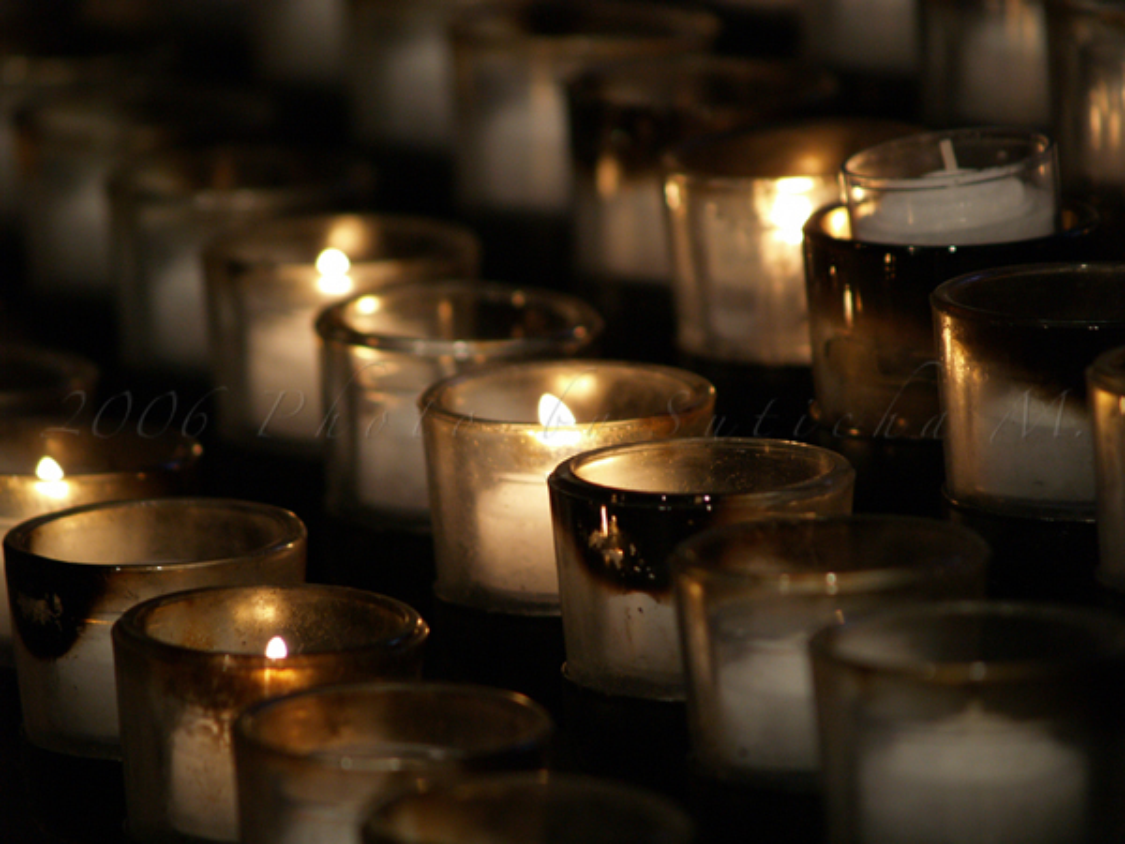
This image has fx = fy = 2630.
How broad is the lit candle @ (520, 454)?
1: 2.8 inches
2: 1.3 inches
Answer:
1
Let me know whether the glass votive holder @ (779, 619) exceeds 1 inch in width.
1: Yes
2: No
Answer:
1
Need to know how long the white wax candle @ (959, 212) is before moving on.
1: 7.6 inches
2: 3.8 inches
3: 15.0 inches
4: 1.9 inches
Answer:
4
